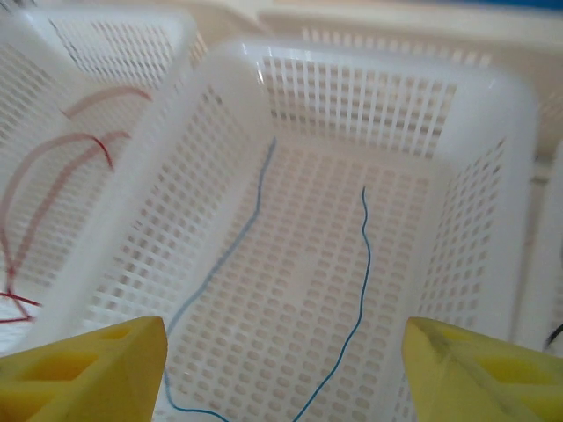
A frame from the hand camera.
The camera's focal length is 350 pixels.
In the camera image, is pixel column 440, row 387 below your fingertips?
yes
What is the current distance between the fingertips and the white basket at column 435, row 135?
26.4 cm
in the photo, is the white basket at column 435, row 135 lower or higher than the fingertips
higher
